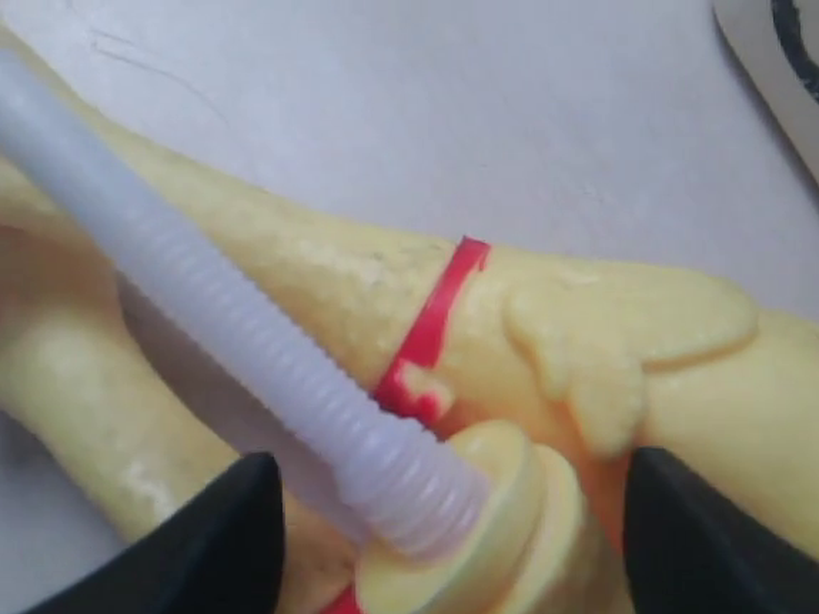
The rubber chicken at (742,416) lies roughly 5.3 centimeters from the fingertips.
